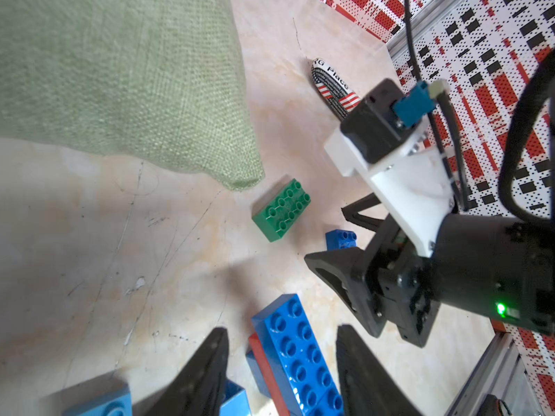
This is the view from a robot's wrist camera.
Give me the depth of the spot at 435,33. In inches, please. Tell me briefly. In camera coordinates, the spot at 435,33 has a depth of 23in.
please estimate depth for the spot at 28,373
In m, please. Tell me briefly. The distance from the camera to the spot at 28,373 is 0.13m.
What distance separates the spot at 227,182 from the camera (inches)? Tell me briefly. The distance between the lens and the spot at 227,182 is 5in.
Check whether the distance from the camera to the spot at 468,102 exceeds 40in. no
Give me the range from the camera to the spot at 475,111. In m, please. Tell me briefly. The depth of the spot at 475,111 is 0.54m.
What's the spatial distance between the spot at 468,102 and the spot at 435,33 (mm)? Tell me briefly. The actual distance between the spot at 468,102 and the spot at 435,33 is close to 195mm.
